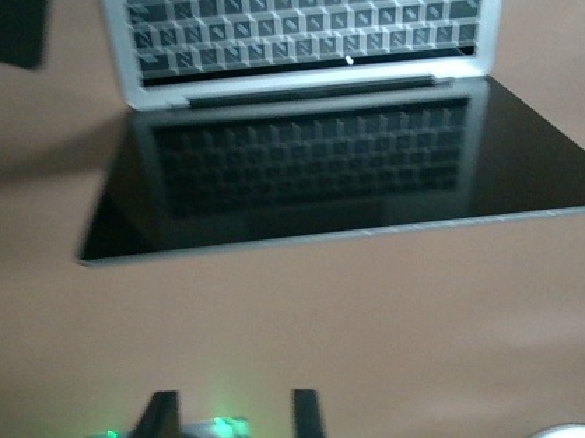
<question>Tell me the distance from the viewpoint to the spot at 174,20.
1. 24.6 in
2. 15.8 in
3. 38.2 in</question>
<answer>2</answer>
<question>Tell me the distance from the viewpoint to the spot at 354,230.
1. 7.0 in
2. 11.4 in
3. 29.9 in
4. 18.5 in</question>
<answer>2</answer>
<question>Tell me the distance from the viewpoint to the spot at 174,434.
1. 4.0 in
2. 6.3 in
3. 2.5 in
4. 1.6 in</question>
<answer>2</answer>
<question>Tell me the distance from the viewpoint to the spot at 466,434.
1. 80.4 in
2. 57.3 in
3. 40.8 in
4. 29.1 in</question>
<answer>4</answer>
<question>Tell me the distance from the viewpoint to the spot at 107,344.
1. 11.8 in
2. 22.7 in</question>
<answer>2</answer>
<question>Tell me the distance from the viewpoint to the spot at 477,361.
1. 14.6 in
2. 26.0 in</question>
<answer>2</answer>
